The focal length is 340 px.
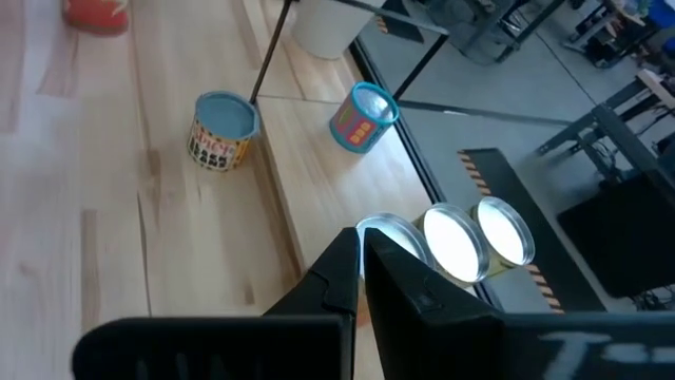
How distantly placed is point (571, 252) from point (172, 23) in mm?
2472

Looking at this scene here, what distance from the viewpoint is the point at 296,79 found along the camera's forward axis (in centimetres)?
51.7

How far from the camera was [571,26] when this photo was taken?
534.2 cm

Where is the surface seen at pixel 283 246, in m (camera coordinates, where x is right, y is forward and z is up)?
(-0.053, 0.359, -0.062)

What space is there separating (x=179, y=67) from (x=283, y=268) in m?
0.283

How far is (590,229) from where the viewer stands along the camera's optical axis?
6.928 feet

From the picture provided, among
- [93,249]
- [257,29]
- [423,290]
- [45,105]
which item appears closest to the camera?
[423,290]

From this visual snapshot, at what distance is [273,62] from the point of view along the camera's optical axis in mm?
513

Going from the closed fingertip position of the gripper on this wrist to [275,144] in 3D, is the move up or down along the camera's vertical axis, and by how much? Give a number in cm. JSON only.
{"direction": "up", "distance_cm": 6.4}

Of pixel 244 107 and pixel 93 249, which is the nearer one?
pixel 93 249

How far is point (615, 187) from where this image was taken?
6.525 ft

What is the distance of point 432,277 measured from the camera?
0.239 ft

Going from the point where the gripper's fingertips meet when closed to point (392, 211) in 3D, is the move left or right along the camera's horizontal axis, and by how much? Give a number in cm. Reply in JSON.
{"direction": "right", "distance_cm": 5.7}

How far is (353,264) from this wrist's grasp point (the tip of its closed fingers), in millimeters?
31

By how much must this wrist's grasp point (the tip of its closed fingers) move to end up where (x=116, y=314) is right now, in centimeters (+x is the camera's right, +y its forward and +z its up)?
(-18.0, 15.5, -8.0)

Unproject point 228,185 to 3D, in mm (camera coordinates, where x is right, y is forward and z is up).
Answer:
(-113, 369, 2)

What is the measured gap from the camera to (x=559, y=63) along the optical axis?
423.4cm

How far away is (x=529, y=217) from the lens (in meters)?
2.150

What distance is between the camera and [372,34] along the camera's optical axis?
8.384 feet

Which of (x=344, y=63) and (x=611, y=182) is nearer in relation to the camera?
(x=344, y=63)

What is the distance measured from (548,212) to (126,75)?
8.360ft

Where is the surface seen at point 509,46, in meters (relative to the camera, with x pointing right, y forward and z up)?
(1.720, 3.334, 1.368)

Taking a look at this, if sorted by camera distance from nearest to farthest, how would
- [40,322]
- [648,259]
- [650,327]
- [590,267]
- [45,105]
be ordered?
[650,327]
[40,322]
[45,105]
[648,259]
[590,267]

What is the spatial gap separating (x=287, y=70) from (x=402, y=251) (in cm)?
48.0

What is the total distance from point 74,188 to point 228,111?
15.2 centimetres

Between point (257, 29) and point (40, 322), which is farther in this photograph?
point (257, 29)

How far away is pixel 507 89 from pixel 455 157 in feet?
4.843
